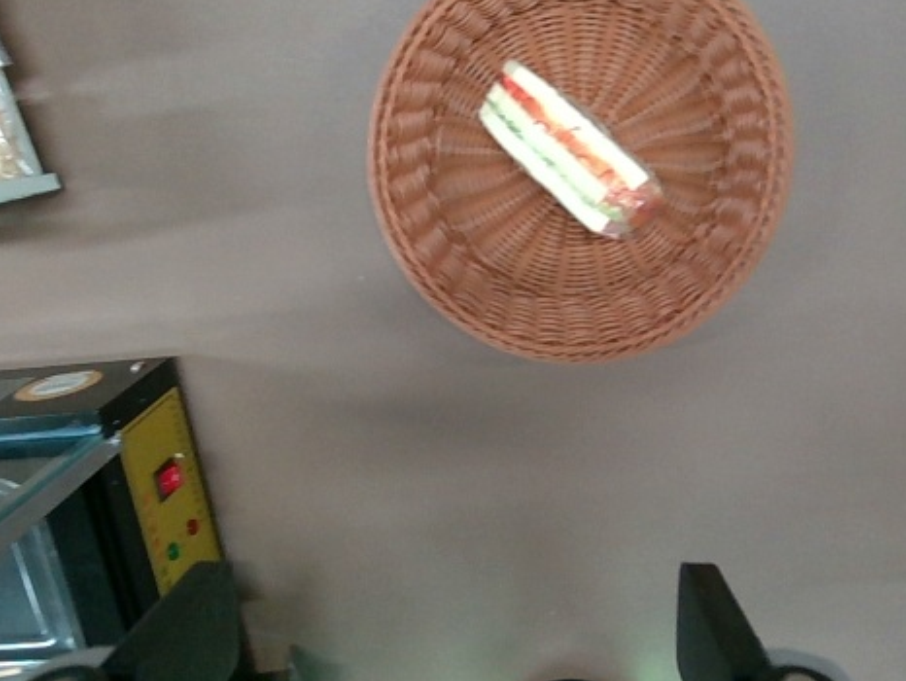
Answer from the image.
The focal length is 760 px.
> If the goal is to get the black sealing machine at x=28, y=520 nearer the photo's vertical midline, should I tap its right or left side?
Left
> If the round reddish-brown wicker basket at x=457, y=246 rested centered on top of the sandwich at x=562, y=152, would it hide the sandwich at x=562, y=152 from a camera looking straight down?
Yes
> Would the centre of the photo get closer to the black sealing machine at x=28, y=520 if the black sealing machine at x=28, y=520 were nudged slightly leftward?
No
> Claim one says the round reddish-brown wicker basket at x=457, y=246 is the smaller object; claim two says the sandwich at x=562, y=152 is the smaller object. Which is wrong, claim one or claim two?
Claim one
